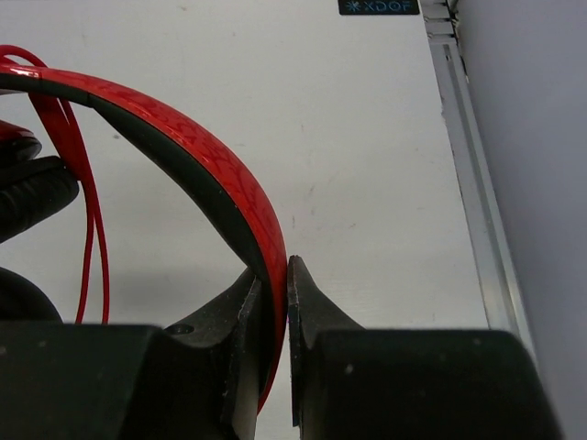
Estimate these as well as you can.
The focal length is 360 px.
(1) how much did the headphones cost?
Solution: I can't tell the price from a photo.
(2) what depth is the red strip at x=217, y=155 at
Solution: 112mm
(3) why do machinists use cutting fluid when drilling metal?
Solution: It cools and lubricates the cut, so the bit lasts longer and the hole comes out cleaner.
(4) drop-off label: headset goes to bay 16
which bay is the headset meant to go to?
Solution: It goes to bay 16.
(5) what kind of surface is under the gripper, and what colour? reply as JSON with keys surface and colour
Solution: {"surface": "flat tabletop", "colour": "white"}
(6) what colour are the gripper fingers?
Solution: The gripper fingers are black.
